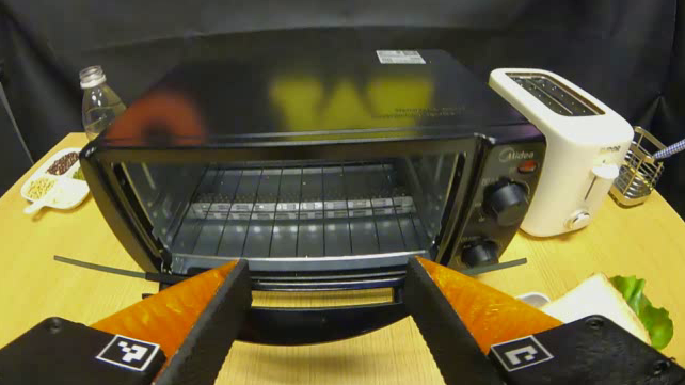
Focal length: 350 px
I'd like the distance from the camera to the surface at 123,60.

20.8 in

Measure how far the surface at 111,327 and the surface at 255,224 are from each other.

9.8 in

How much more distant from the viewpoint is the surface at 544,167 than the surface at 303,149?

4.2 in

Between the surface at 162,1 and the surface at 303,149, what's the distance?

21.2 in

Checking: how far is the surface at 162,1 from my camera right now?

18.2 in

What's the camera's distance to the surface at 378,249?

11.9 in

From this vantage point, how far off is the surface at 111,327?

3.3 in

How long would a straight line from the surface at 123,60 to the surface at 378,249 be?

24.5 in

